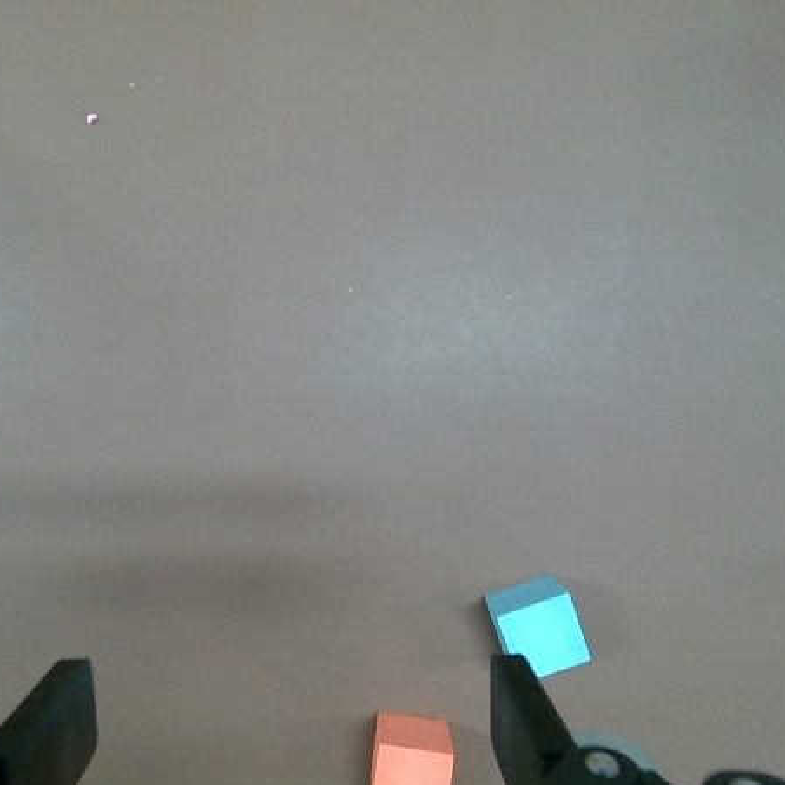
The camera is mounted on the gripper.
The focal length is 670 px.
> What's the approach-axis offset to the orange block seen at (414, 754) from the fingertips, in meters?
0.355 meters
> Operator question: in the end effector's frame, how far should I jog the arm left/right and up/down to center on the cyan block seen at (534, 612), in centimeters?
Right by 17.0 centimeters; down by 13.7 centimeters
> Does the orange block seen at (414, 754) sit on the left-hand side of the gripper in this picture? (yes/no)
No
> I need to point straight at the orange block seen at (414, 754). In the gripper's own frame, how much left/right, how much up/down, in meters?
Right by 0.075 meters; down by 0.257 meters
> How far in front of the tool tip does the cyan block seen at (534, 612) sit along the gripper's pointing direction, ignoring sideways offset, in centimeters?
35.7 centimeters
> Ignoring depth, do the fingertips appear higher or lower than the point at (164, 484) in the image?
Lower
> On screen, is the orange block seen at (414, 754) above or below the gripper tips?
Below
